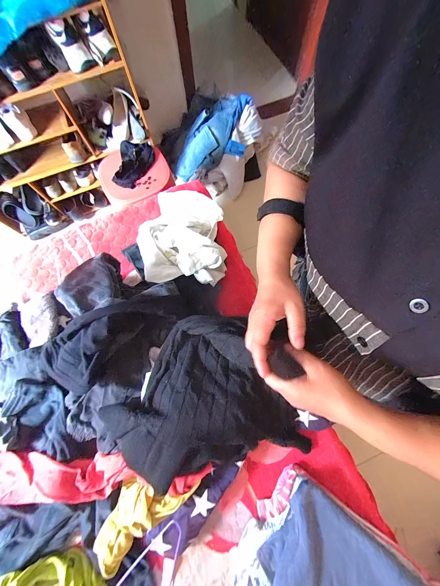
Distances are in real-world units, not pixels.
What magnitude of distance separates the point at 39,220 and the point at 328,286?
1599 millimetres

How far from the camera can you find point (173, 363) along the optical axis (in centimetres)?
54.2

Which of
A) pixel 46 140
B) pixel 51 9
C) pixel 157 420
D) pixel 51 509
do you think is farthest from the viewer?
pixel 46 140

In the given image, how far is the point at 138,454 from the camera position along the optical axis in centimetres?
48.0

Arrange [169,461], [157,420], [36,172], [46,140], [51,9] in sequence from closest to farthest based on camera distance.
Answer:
[169,461] < [157,420] < [51,9] < [46,140] < [36,172]

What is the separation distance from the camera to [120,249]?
2.671 feet

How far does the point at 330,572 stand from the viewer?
1.721 ft

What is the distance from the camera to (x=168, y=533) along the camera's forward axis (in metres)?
0.531

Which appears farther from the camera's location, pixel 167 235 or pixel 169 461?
pixel 167 235

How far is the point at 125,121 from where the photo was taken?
109.1cm

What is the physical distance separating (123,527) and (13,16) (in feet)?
4.542

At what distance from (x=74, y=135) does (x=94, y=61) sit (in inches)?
13.15

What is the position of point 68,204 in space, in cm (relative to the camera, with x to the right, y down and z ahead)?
(-88.2, -51.4, 127.3)

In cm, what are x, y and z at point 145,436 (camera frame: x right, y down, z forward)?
(-16.5, 32.0, 48.7)

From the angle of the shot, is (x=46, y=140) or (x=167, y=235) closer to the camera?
(x=167, y=235)

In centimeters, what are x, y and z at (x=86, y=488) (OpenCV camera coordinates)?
(-32.8, 48.1, 53.7)

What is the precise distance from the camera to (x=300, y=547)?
1.648 feet

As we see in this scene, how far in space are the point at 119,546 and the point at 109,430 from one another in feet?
0.864

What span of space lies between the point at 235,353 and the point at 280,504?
47.8 centimetres

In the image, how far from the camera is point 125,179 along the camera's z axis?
2.947ft

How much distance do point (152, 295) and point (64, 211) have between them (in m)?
1.142

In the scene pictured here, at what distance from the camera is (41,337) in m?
0.650

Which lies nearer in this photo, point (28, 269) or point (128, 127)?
point (28, 269)
